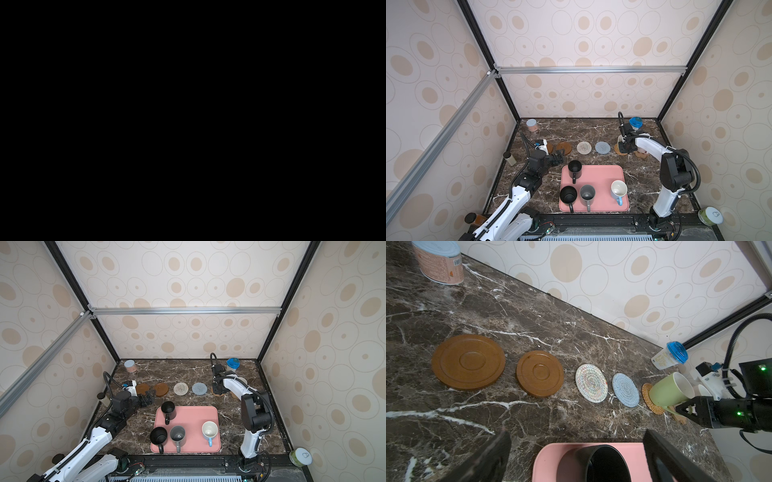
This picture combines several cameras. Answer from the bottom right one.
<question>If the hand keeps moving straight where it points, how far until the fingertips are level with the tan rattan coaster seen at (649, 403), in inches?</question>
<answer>11.2</answer>
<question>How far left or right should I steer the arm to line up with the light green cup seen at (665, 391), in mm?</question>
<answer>273 to the right</answer>
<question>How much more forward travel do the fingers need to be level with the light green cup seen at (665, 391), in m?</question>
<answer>0.269</answer>
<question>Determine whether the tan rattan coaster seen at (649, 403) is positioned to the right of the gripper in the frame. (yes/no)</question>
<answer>yes</answer>
